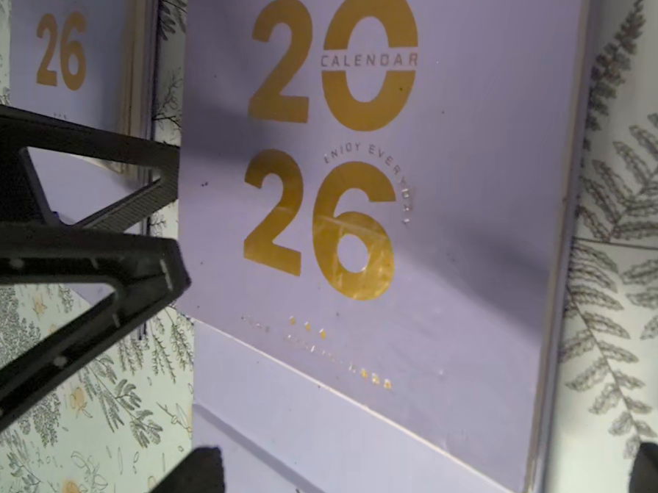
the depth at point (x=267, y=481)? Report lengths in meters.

0.206 meters

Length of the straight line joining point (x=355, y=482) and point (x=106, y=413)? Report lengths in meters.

0.190 meters

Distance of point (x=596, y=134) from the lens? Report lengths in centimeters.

10.4 centimeters

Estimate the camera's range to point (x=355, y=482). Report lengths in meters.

0.171 meters

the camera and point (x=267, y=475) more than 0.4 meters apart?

no

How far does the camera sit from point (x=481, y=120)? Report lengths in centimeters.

12.3 centimeters

